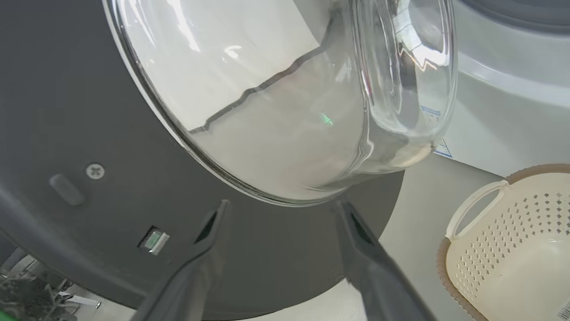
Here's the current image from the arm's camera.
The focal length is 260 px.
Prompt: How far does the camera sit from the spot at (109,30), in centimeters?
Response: 14.3

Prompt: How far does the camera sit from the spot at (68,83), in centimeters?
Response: 13.0

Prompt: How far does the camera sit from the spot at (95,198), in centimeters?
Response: 13.5

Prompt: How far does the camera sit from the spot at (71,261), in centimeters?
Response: 12.6

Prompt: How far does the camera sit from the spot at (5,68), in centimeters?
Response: 11.5

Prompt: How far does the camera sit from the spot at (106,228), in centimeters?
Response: 13.7

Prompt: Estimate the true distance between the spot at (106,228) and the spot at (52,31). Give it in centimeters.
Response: 10.7

